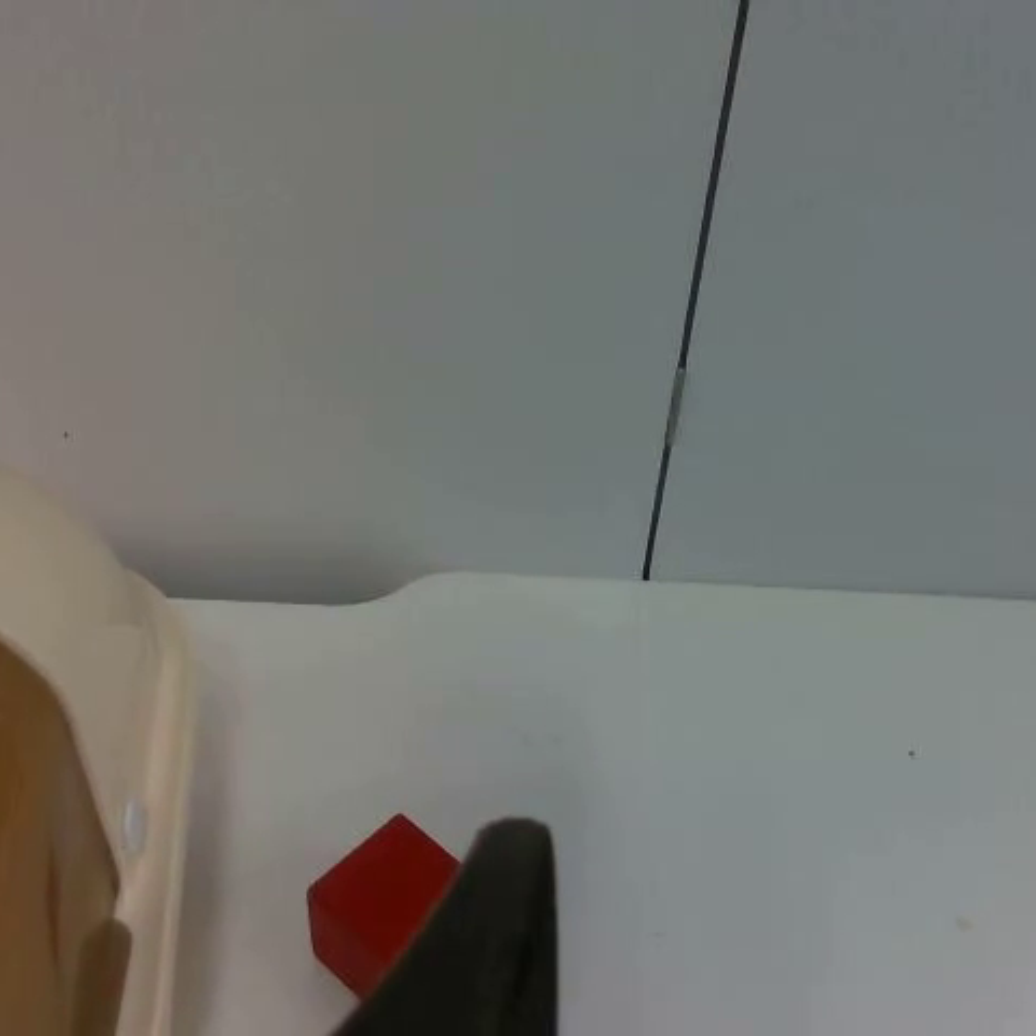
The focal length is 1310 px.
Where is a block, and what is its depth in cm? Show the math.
Pixel: (380, 894)
Edges: (322, 964), (424, 832)
Size in pixels = √((424 − 322)² + (964 − 832)²) = 167 px
Physical size ≈ 6.5 cm
Distance = focal length × physical size / size in pixels = 1310 × 6.5 / 167 = 51.0 cm
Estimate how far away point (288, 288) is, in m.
0.57
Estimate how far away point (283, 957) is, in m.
0.54
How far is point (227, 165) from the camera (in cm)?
52.5
